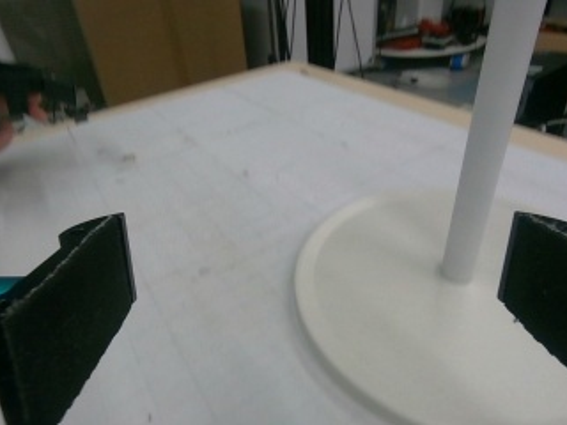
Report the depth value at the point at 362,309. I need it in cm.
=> ~22.2 cm.
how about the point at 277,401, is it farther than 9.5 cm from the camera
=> Yes.
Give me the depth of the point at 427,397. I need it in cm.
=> ~17.4 cm.
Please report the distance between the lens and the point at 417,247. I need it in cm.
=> ~26.0 cm.
